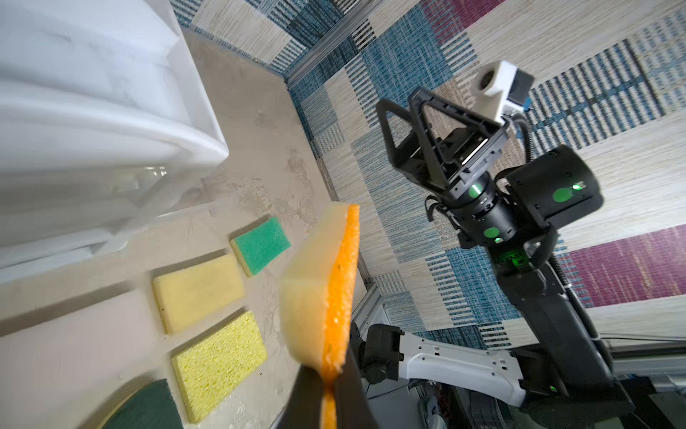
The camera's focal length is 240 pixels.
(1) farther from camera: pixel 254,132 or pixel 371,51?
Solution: pixel 371,51
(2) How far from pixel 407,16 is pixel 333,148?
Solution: roughly 399 mm
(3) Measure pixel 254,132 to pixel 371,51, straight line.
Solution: roughly 429 mm
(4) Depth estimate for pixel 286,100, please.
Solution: roughly 751 mm
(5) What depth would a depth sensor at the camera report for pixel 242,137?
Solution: roughly 536 mm
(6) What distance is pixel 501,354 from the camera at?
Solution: roughly 416 mm
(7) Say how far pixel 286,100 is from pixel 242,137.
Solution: roughly 277 mm
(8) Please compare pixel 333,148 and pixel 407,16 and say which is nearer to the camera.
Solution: pixel 407,16
